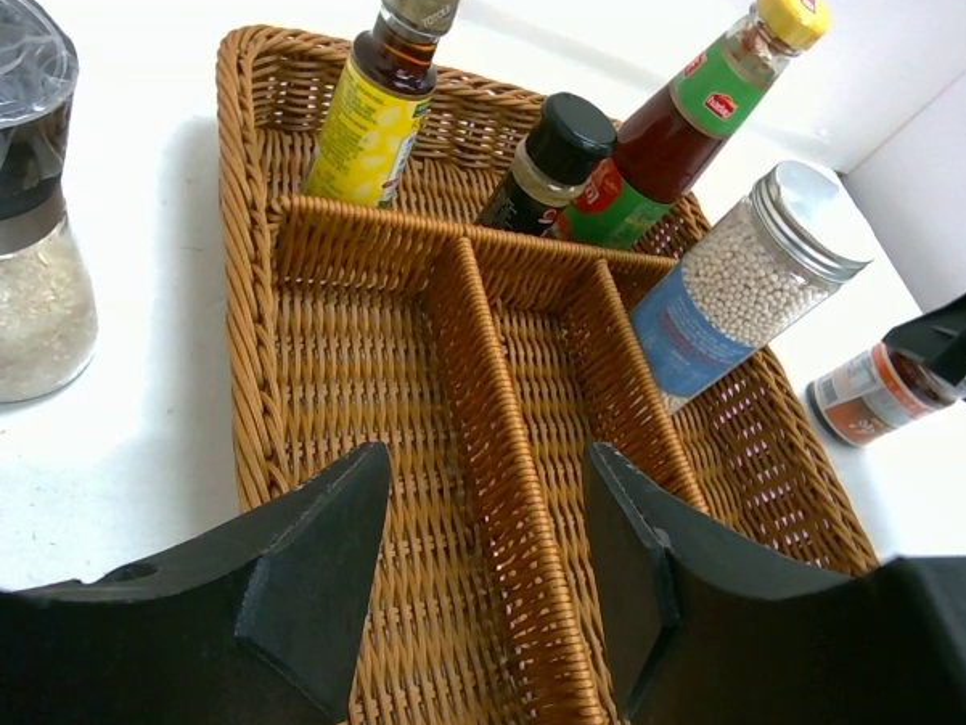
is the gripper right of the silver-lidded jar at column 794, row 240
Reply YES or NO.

NO

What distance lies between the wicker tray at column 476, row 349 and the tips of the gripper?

Roughly 14 centimeters

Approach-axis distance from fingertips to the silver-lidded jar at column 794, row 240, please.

Roughly 12 centimeters

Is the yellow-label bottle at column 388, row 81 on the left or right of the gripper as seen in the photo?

Left

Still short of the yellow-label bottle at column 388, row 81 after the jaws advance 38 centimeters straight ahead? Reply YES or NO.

NO

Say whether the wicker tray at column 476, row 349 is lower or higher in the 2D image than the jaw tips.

Higher

